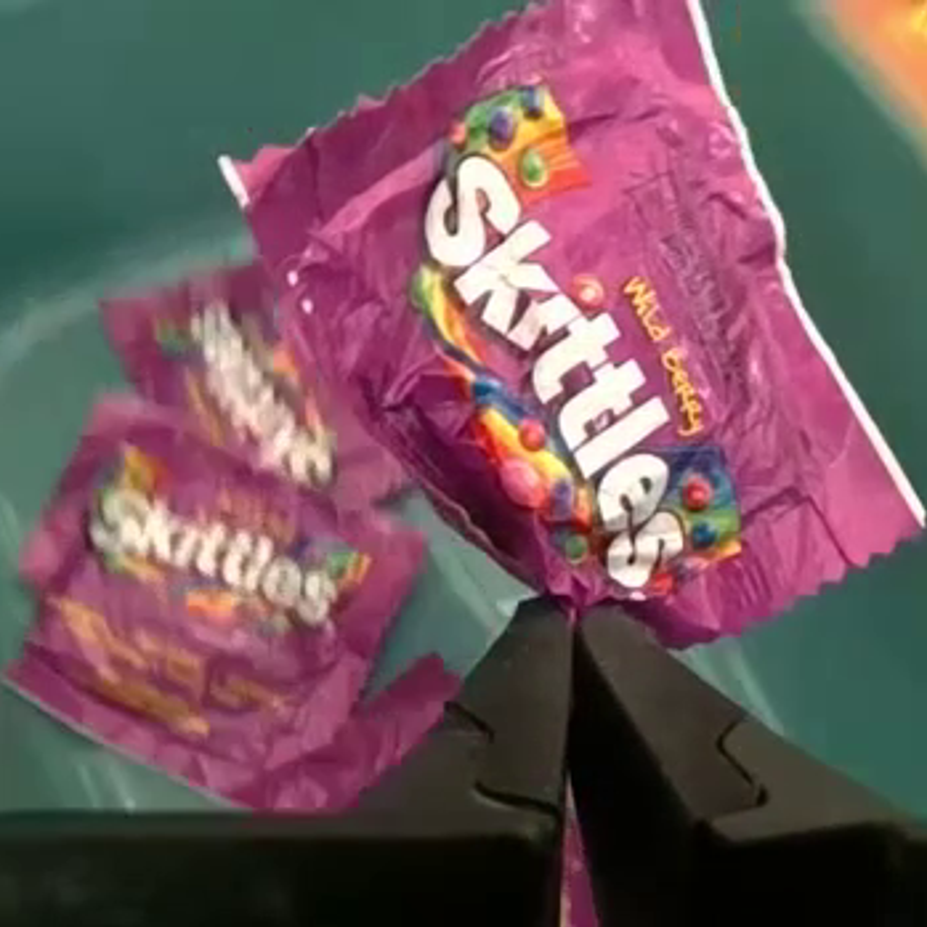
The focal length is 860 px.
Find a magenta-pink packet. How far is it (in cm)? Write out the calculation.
Position in the image: (519, 227)
Opposite edges: (447, 61), (703, 639)
Apparent size = sqrt((703 - 447)^2 + (639 - 61)^2) = 632 px
True size: about 7.6 cm
Depth = focal length * true size / apparent size = 860 * 7.6 / 632 = 10.3 cm
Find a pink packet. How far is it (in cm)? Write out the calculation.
Position in the image: (224, 588)
Opposite edges: (37, 528), (362, 687)
Apparent size = sqrt((362 - 37)^2 + (687 - 528)^2) = 362 px
True size: about 8.1 cm
Depth = focal length * true size / apparent size = 860 * 8.1 / 362 = 19.2 cm
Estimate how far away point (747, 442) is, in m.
0.104
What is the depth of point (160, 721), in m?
0.184
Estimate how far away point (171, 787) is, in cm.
18.2
